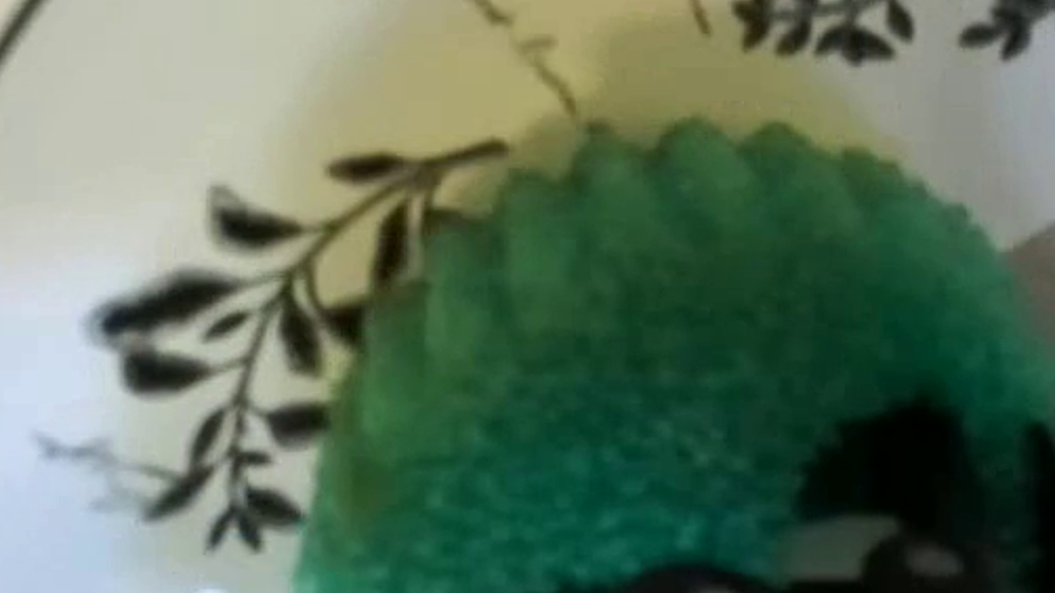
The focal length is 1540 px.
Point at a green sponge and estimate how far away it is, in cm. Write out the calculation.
Position in the image: (705, 295)
Edges: (315, 498), (1009, 272)
Size in the image = √((1009 - 315)² + (498 - 272)²) = 730 px
Actual size ≈ 7.5 cm
Depth = focal length · actual size / size in the image = 1540 · 7.5 / 730 = 15.8 cm
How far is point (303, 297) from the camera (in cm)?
17.7
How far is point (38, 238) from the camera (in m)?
0.15
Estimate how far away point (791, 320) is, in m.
0.15
